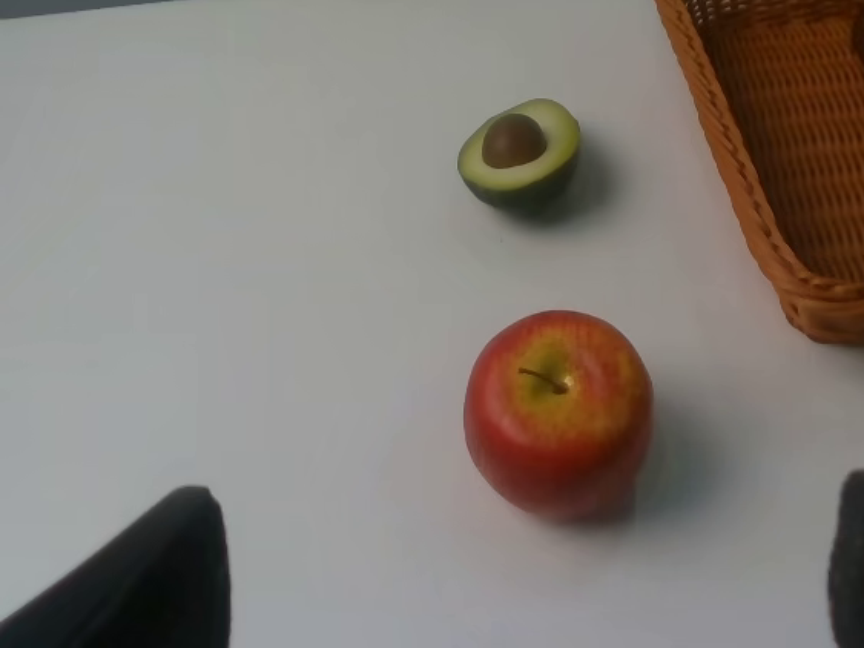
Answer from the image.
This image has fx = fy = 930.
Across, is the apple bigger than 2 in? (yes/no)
yes
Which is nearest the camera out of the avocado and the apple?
the apple
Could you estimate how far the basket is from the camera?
20.5 in
